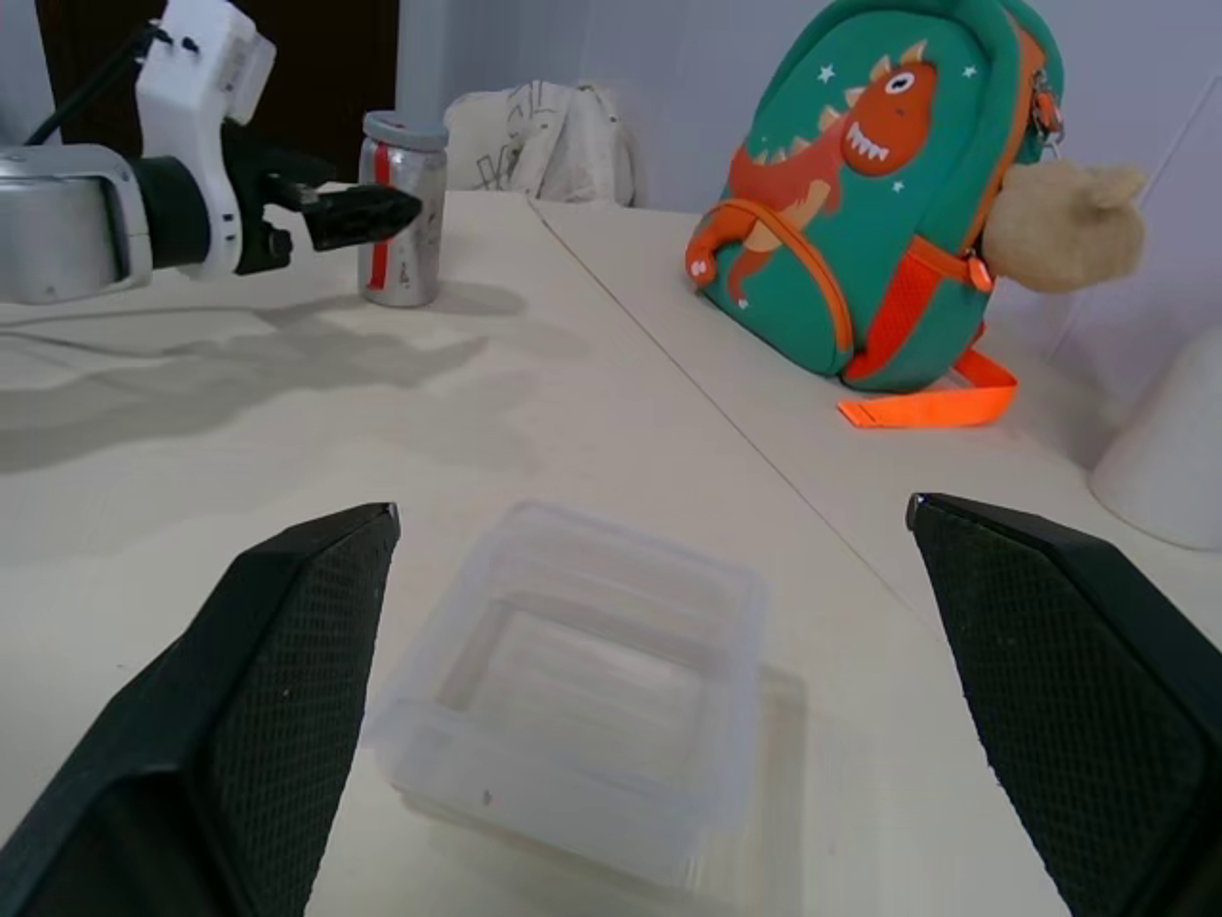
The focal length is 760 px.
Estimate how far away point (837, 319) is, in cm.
52.3
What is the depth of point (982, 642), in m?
0.086
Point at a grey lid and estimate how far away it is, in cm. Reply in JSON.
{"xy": [384, 125], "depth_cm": 43.9}
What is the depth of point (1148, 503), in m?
0.470
